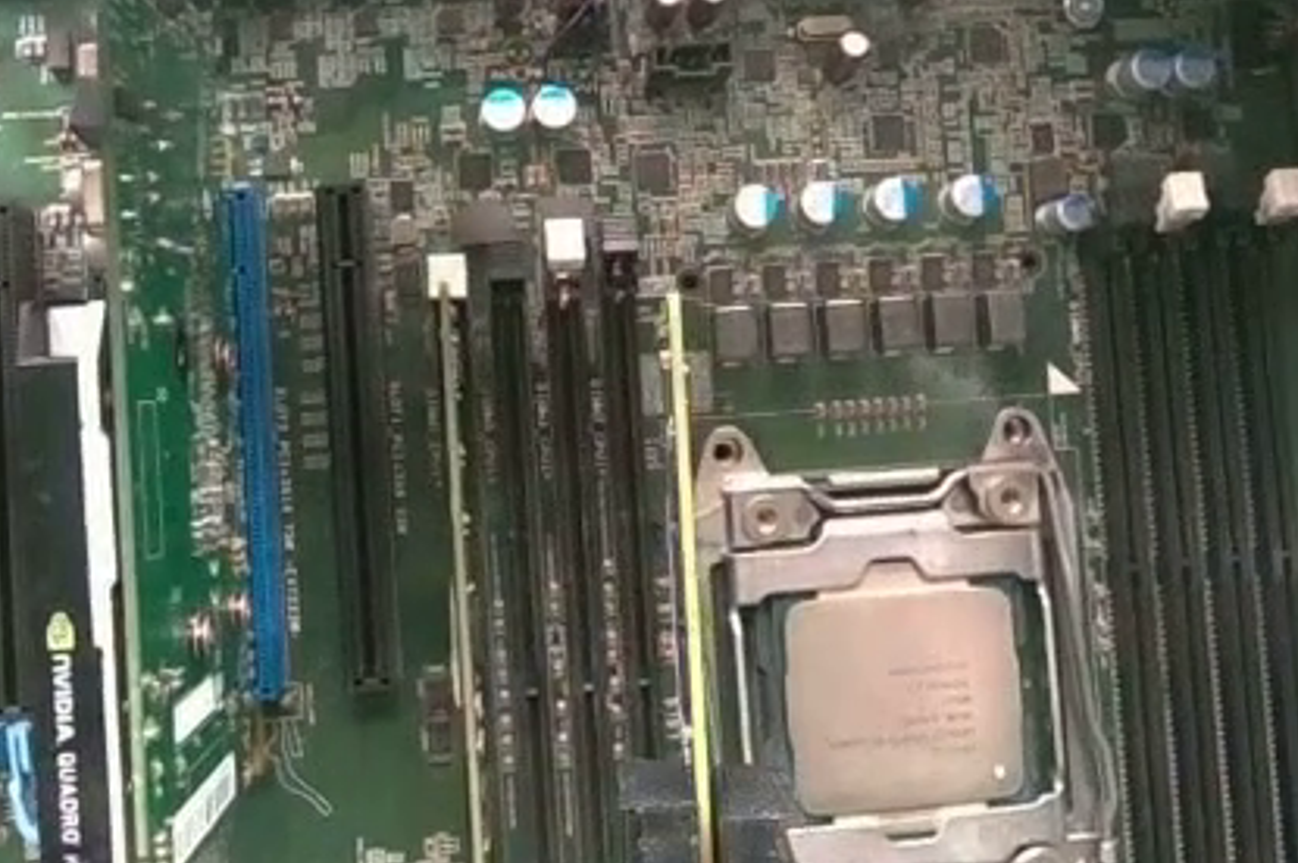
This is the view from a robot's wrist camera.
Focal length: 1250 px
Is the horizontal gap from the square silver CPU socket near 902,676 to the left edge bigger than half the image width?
Yes
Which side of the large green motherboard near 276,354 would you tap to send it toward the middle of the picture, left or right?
Left
